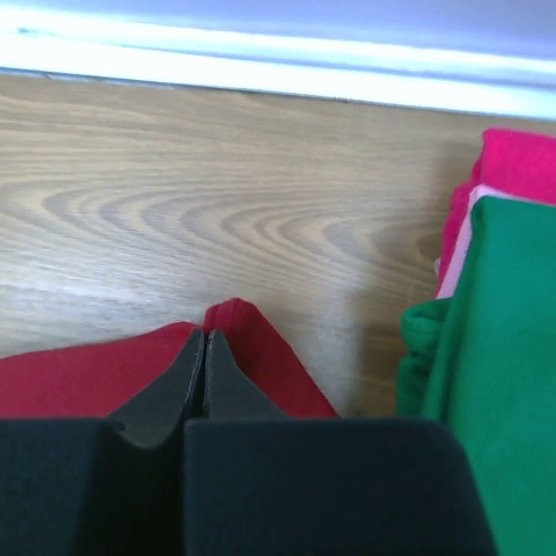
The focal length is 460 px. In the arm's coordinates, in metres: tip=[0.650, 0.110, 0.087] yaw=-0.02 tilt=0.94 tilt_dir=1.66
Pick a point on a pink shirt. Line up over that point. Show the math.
Pink shirt: pixel (535, 162)
Spot straight below the gripper: (232, 330)
Error right in the picture ≈ 0.116 m
Error up in the picture ≈ 0.061 m
Picture right, in the arm's axes = (cos(yaw), sin(yaw)) = (cos(-0.02), sin(-0.02)) = (1.000, -0.020)
Picture up, in the arm's axes = (-sin(yaw), cos(yaw)) = (0.020, 1.000)
Move = error right · picture right + error up · picture up = 0.116 · (1.000, -0.020) + 0.061 · (0.020, 1.000) = (0.117, 0.059) m
New position = tip + move = (0.650, 0.110) + (0.117, 0.059) = (0.767, 0.169) m
Length of the move = √(0.117² + 0.059²) = 0.131 m
Lined up before the move (within 0.02 m)? 0.131 ≥ 0.02, so no
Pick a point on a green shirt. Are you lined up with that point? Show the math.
Green shirt: pixel (524, 348)
Spot straight below the gripper: (232, 330)
Error right in the picture ≈ 0.085 m
Error up in the picture ≈ 0.000 m
Picture right, in the arm's axes = (cos(yaw), sin(yaw)) = (cos(-0.02), sin(-0.02)) = (1.000, -0.020)
Picture up, in the arm's axes = (-sin(yaw), cos(yaw)) = (0.020, 1.000)
Move = error right · picture right + error up · picture up = 0.085 · (1.000, -0.020) + 0.000 · (0.020, 1.000) = (0.085, -0.002) m
New position = tip + move = (0.650, 0.110) + (0.085, -0.002) = (0.735, 0.108) m
Length of the move = √(0.085² + (-0.002)²) = 0.085 m
Lined up (within 0.02 m)? 0.085 ≥ 0.02, so no
